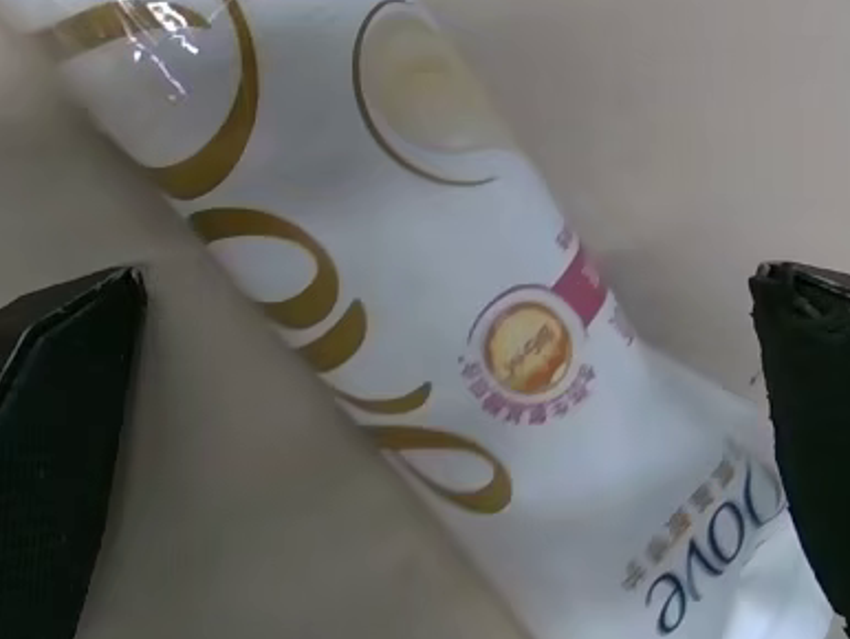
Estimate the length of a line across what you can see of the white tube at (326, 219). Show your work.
True size ≈ 3.9 cm
Edge pixels: (241, 287), (485, 95)
Apparent size = sqrt((485 - 241)^2 + (287 - 95)^2) = 310 px
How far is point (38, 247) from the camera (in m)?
0.10
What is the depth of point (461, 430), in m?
0.11
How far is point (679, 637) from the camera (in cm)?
11.7
